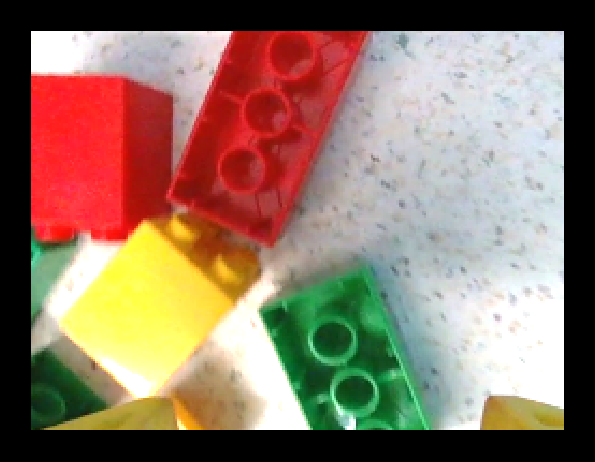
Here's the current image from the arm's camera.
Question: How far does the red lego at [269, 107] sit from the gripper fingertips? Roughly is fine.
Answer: 0.08 m

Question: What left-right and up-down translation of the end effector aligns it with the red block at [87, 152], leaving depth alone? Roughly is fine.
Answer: left: 0.06 m / up: 0.03 m

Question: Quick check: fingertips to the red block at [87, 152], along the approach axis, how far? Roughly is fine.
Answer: 0.05 m

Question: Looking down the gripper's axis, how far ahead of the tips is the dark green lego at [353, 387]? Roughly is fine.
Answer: 0.04 m

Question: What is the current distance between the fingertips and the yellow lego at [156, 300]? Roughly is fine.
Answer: 0.06 m

